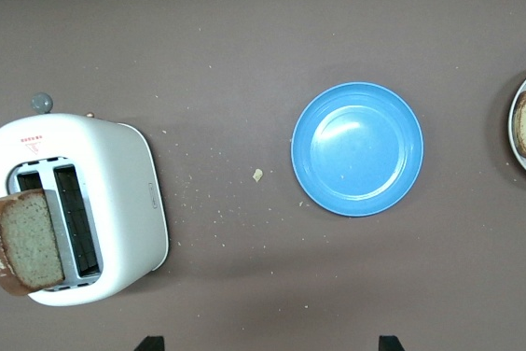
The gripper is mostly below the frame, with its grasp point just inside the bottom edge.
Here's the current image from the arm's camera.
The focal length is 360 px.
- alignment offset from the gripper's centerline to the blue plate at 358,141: 11 centimeters to the right, 13 centimeters up
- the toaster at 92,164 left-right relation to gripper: left
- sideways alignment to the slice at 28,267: 26 centimeters to the left
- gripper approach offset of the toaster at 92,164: 25 centimeters
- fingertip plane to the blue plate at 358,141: 40 centimeters
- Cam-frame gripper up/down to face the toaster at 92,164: up
